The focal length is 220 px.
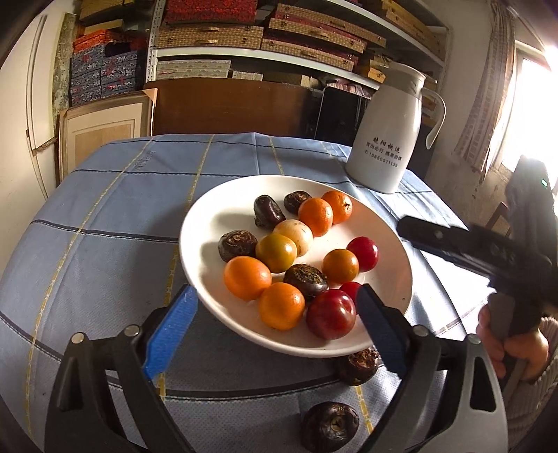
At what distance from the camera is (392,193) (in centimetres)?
45.1

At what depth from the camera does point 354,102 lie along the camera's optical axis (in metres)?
0.981

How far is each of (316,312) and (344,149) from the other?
583mm

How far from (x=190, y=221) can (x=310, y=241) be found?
12.6cm

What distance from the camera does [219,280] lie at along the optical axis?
0.186 meters

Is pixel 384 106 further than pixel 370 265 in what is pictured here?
Yes

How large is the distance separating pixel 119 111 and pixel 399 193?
1.239m

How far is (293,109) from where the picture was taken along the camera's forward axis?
1031 millimetres

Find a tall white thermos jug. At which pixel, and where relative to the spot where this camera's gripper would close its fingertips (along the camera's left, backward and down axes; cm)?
(387, 128), offset (-22.9, -23.2, -24.1)

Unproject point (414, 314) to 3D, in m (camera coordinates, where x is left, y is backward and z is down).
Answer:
(-0.164, -0.202, 0.100)

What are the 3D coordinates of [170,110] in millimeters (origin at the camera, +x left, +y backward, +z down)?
(540, -880, -607)

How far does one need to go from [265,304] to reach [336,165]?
434 millimetres

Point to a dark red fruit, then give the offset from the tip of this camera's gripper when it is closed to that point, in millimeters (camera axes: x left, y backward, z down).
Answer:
(330,313), offset (-40, -12, 26)

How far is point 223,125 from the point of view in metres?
1.004

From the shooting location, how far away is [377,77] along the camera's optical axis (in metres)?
0.910

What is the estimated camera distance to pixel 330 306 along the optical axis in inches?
5.70

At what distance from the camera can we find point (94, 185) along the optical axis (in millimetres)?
272

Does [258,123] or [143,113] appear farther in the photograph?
[258,123]

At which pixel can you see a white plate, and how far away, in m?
(216, 223), 0.242 m
